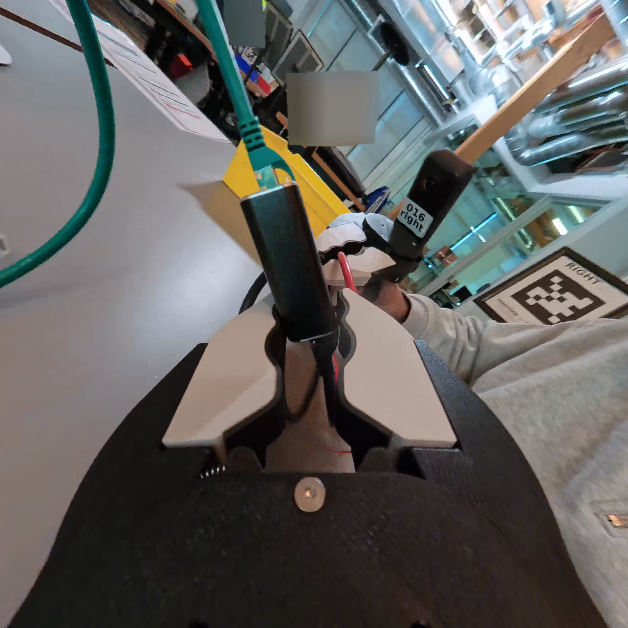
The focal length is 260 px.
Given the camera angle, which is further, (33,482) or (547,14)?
(547,14)

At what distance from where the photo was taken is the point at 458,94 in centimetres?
418.9

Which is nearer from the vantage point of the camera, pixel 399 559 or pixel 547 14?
pixel 399 559

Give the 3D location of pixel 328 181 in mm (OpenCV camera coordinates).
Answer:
(92, -848, 1695)

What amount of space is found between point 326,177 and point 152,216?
1.634 metres

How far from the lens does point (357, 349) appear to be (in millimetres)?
90

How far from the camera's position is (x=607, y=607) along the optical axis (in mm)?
171

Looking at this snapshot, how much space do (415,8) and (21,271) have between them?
5915 mm

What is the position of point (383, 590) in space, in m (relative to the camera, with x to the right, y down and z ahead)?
(0.010, 0.041, 0.039)

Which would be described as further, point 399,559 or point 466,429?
point 466,429

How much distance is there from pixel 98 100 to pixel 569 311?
103.0 centimetres

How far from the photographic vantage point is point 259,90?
3.362 m

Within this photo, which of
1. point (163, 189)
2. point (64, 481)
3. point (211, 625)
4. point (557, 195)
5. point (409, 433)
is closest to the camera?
point (211, 625)

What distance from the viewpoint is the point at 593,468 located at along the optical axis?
23.4cm

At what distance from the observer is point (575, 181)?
307.3 cm

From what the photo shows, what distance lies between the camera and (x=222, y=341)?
9.4 centimetres

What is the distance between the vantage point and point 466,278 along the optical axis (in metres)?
4.482

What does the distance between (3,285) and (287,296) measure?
0.142m

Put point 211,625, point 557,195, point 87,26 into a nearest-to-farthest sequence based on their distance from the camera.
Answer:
point 211,625 < point 87,26 < point 557,195

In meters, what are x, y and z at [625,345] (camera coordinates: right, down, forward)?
(0.352, 0.035, 0.300)

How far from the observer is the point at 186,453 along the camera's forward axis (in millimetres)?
61

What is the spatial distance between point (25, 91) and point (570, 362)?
63.3cm

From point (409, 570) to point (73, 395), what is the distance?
0.515 ft
